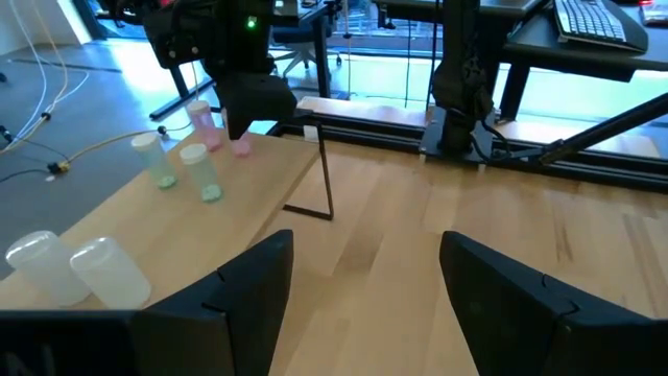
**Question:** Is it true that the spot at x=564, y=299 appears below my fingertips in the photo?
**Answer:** Yes

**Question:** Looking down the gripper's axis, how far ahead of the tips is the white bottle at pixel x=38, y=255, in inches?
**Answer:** About 5 inches

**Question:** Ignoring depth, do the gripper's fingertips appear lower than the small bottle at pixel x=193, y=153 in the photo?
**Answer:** Yes

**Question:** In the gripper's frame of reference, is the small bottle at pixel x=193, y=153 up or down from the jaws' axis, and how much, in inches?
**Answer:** Down 1 inch

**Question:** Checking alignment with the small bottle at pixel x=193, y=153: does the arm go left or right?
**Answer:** Left

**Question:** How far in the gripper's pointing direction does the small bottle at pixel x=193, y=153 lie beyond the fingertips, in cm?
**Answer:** About 23 centimetres

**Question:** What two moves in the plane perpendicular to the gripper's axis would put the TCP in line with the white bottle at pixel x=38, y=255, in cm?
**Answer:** Left 24 centimetres; down 8 centimetres

